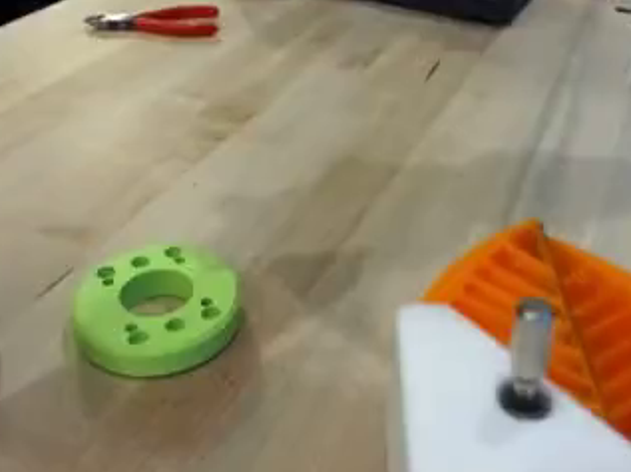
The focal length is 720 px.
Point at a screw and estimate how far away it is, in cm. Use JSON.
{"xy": [530, 355], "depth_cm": 11.2}
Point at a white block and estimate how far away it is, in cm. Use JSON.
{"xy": [606, 447], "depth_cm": 10.4}
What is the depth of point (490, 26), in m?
0.789
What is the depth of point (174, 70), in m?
0.663
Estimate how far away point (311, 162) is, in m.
0.542
